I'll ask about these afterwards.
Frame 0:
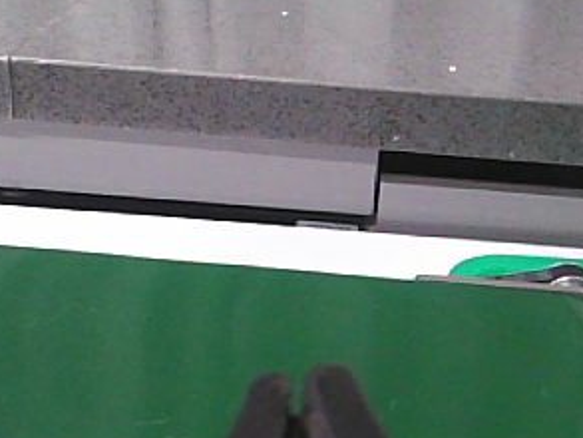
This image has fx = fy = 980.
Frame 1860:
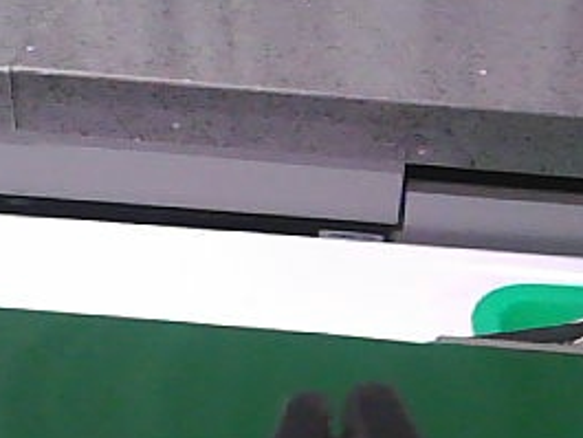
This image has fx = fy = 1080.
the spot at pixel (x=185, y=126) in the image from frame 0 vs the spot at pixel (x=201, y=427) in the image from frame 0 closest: The spot at pixel (x=201, y=427) in the image from frame 0.
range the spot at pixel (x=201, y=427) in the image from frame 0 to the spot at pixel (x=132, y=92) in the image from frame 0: 0.303 m.
